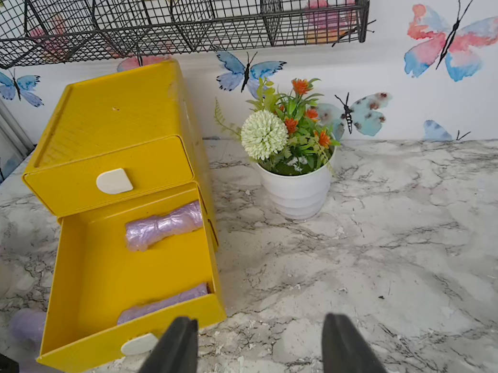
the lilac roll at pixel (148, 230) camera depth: 42.5 centimetres.
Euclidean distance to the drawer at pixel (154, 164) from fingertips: 32.3 centimetres.
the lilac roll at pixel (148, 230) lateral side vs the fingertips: Left.
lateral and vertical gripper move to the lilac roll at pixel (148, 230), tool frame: 13.9 centimetres left, 18.7 centimetres down.
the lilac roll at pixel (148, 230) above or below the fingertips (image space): Above.
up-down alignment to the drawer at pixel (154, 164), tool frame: 9.9 centimetres down.
